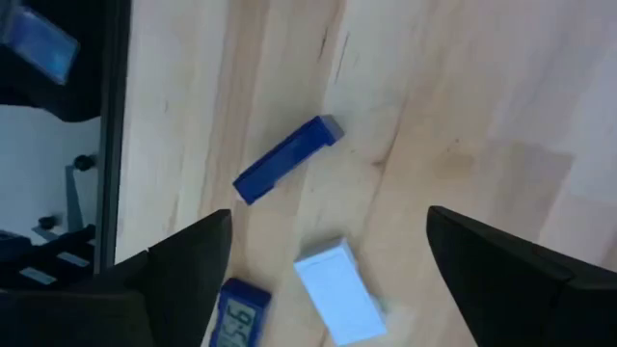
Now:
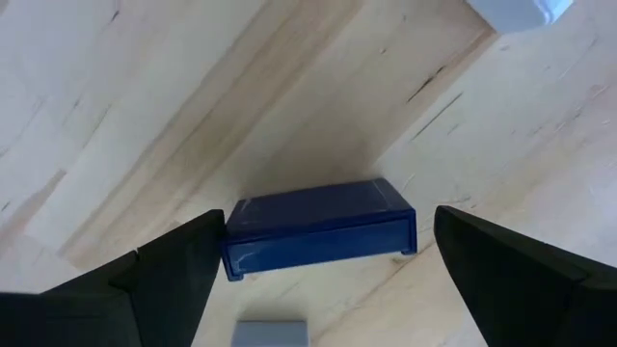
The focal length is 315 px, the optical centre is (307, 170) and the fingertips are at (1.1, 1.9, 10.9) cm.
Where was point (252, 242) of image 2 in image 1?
[247, 176]
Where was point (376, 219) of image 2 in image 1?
[303, 129]
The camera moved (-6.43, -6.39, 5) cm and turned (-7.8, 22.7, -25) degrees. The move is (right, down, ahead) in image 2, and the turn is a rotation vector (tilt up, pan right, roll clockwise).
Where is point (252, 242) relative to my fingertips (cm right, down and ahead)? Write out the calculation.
Same point in image 1: (247, 176)
Lens distortion: small
Corrected for the turn = (247, 176) rotated by (7.8, -22.7, 25) degrees = (115, 69)
Shift in y = 69 − 242 = -173 px
Pixels from centre = 69 − 170 = -101 px
Depth = (focal length × move down − pixels from centre × move ahead) ÷ shift = (315 × (-6.39) − (-101) × 5) ÷ (-173) = (-2012.85 − (-505)) ÷ (-173) = -1507.85 ÷ (-173) = 8.7 cm
Right of the camera = (x − centre x) × depth ÷ focal length = (252 − 307) × 8.7 ÷ 315 = -1.5 cm
Down from the camera = (y − centre y) × depth ÷ focal length = (242 − 170) × 8.7 ÷ 315 = 2.0 cm
Offset = (right, down, depth) − fingertips = (-1.5, 2.0, 8.7) − (1.1, 1.9, 10.9) = (-2.6, 0.1, -2.2) cm
Would the fingertips close on that exact spot? maybe
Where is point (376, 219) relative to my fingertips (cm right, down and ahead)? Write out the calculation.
Same point in image 1: (303, 129)
Lens distortion: small
Corrected for the turn = (303, 129) rotated by (7.8, -22.7, 25) degrees = (203, 54)
Shift in x = 203 − 376 = -173 px
Pixels from centre = 203 − 307 = -104 px
Depth = (focal length × move right − pixels from centre × move ahead) ÷ shift = (315 × (-6.43) − (-104) × 5) ÷ (-173) = (-2025.45 − (-520)) ÷ (-173) = -1505.45 ÷ (-173) = 8.7 cm
Right of the camera = (x − centre x) × depth ÷ focal length = (376 − 307) × 8.7 ÷ 315 = 1.9 cm
Down from the camera = (y − centre y) × depth ÷ focal length = (219 − 170) × 8.7 ÷ 315 = 1.4 cm
Offset = (right, down, depth) − fingertips = (1.9, 1.4, 8.7) − (1.1, 1.9, 10.9) = (0.8, -0.5, -2.2) cm
Would the fingertips close on that exact spot? maybe
